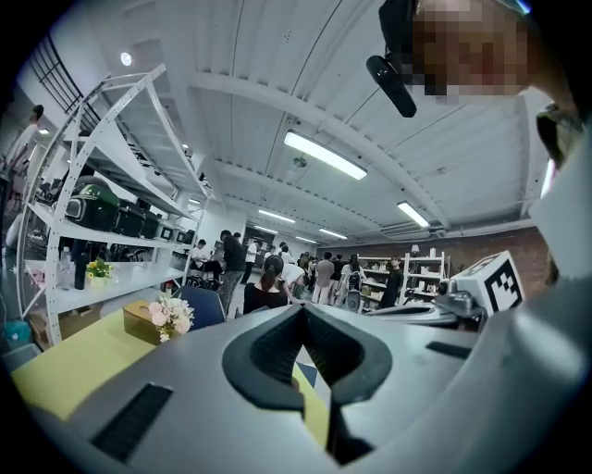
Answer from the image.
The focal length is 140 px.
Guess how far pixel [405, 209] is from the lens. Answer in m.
2.182 meters
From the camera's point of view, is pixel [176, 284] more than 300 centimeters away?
No
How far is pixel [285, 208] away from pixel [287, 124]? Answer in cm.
307.2 centimeters
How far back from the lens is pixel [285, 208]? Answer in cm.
460.7 centimeters
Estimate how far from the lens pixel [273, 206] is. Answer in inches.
185.6 inches
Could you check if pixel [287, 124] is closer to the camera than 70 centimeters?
No
